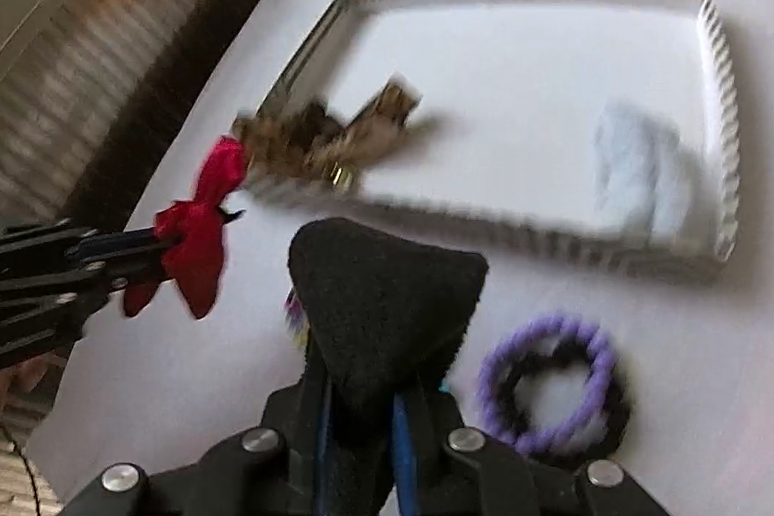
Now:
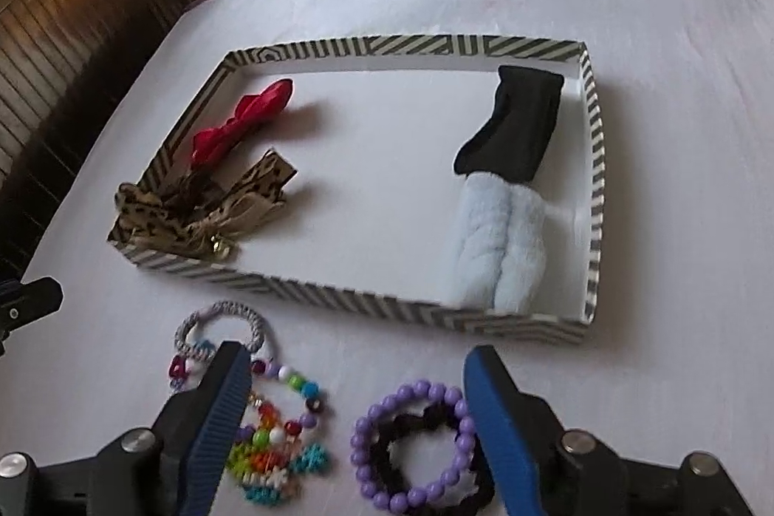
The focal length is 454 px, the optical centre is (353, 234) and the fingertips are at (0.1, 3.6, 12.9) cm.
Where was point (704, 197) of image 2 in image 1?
out of view
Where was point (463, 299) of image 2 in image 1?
[621, 221]
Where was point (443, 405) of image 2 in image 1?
[575, 342]
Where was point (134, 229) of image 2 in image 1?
[252, 157]
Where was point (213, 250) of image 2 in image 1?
[335, 178]
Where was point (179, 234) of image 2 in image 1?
[300, 162]
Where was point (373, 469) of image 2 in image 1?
[500, 407]
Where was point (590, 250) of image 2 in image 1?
[724, 184]
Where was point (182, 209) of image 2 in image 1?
[302, 138]
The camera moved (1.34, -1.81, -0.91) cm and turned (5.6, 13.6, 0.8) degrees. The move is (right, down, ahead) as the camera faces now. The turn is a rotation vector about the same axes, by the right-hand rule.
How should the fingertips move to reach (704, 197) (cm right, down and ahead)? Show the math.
Same point in image 1: out of view, so can't triangulate
Depth ≈ 23.6 cm
Right of the camera ≈ 23.5 cm
Down from the camera ≈ -2.5 cm
From the fingertips = (right, down, depth) − fingertips = (23.5, -2.5, 23.6) − (0.1, 3.6, 12.9) = (23.4, -6.1, 10.7) cm
Would closing now pinch that exact spot? no
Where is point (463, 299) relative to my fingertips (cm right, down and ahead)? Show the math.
Same point in image 1: (621, 221)
Lens distortion: too large to triangulate
Depth ≈ 21.5 cm
Right of the camera = (x − centre x) × depth / focal length = (463 − 353) × 21.5 / 454 = 5.2 cm
Down from the camera = (y − centre y) × depth / focal length = (299 − 234) × 21.5 / 454 = 3.1 cm
From the fingertips = (right, down, depth) − fingertips = (5.2, 3.1, 21.5) − (0.1, 3.6, 12.9) = (5.1, -0.5, 8.6) cm
Would closing now pinch that exact spot? no
